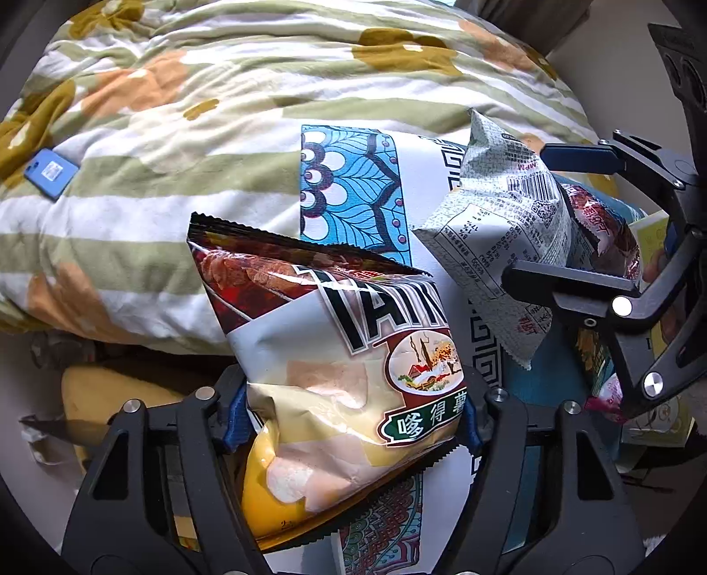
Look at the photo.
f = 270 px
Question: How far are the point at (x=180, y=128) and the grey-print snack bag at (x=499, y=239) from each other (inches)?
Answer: Approximately 19.2 inches.

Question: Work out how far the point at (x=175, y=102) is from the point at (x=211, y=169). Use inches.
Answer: About 8.6 inches.

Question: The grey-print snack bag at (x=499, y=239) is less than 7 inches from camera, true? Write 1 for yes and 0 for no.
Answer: 1

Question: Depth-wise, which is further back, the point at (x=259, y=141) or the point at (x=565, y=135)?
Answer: My answer is the point at (x=565, y=135).

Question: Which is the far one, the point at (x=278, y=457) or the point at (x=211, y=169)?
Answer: The point at (x=211, y=169) sits farther back.

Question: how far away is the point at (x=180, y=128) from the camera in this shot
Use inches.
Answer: Approximately 13.7 inches.

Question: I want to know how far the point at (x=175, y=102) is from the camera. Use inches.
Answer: About 14.3 inches from the camera.

